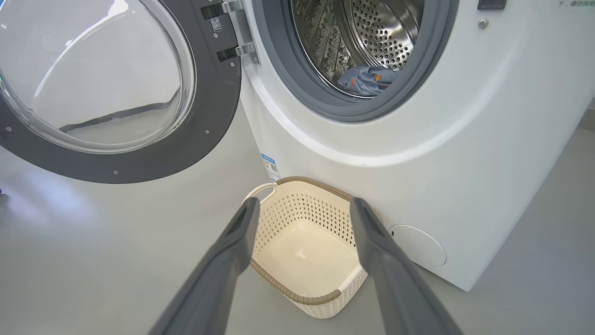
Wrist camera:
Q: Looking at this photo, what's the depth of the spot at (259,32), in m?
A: 0.422 meters
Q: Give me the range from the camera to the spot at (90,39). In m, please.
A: 0.323 meters
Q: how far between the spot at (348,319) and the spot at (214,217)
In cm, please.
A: 46.1 centimeters
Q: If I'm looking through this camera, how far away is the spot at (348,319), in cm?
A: 41.4 centimeters
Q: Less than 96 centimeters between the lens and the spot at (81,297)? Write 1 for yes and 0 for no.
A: 1
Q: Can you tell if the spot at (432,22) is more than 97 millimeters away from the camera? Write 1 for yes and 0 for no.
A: 1
